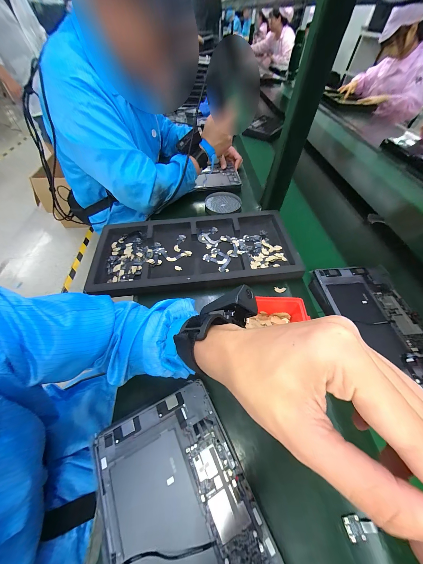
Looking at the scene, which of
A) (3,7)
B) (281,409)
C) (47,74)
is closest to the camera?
(281,409)

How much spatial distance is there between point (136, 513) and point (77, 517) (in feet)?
0.51

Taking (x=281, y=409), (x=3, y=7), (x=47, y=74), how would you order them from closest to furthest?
(x=281, y=409) < (x=47, y=74) < (x=3, y=7)

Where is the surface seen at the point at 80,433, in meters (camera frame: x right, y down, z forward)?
(-0.243, 0.281, 0.362)

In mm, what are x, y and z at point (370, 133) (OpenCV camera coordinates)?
(1130, -1060, 1395)

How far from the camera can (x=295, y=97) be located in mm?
358

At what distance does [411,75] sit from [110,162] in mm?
1792

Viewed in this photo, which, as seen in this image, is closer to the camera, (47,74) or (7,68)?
(47,74)

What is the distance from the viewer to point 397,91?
1.24 meters

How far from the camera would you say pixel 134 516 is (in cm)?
23.5

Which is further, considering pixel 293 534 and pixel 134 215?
pixel 134 215

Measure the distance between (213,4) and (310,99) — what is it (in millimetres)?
287

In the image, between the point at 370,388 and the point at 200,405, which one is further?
the point at 200,405

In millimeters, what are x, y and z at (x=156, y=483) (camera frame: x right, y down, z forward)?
(-70, 259, 251)

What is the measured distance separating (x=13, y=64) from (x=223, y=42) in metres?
1.59

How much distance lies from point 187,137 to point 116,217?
1.143 feet

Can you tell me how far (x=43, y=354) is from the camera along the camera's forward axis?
8.54 inches

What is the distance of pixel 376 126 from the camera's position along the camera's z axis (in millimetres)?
1349

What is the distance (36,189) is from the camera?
4.344 ft

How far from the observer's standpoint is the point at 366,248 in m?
0.63

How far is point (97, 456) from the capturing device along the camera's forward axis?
0.866 feet

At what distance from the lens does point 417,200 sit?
85.9 centimetres

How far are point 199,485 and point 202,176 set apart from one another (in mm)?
777
